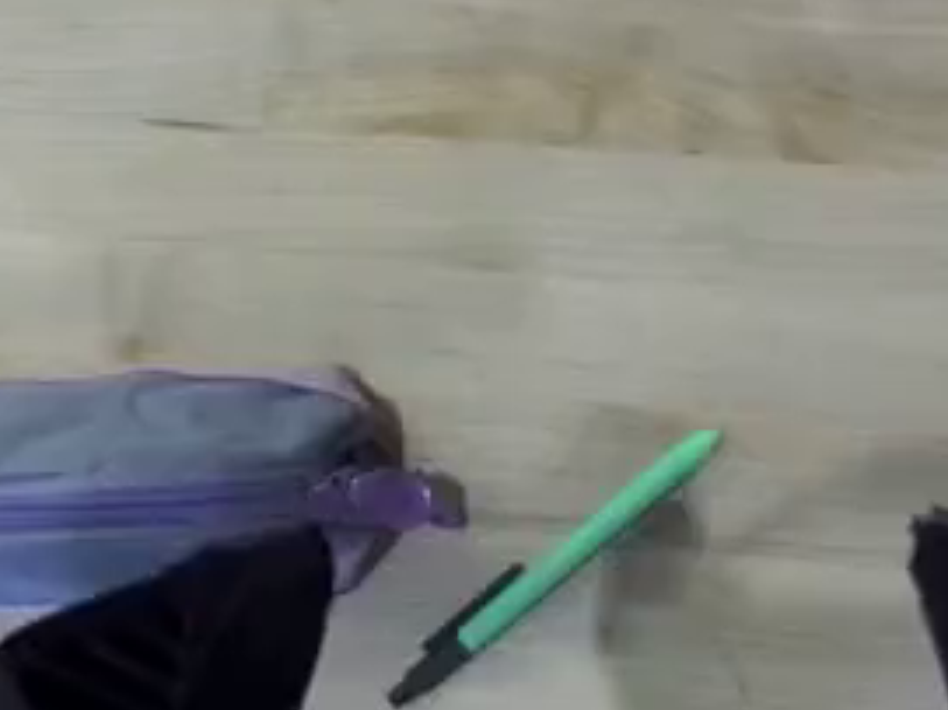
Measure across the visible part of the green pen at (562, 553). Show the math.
Real size: about 14.4 cm
Endpoints: (390, 696), (711, 431)
Size in pixels = sqrt((711 - 390)^2 + (696 - 431)^2) = 416 px
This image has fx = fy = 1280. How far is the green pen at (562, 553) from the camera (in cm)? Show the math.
Depth = focal length * real size / size in pixels = 1280 * 14.4 / 416 = 44.3 cm
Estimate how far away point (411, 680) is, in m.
0.444
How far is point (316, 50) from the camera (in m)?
0.466
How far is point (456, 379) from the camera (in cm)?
45.2
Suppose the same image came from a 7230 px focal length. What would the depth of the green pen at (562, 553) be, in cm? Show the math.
Depth = focal length * real size / size in pixels = 7230 * 14.4 / 416 = 250.3 cm
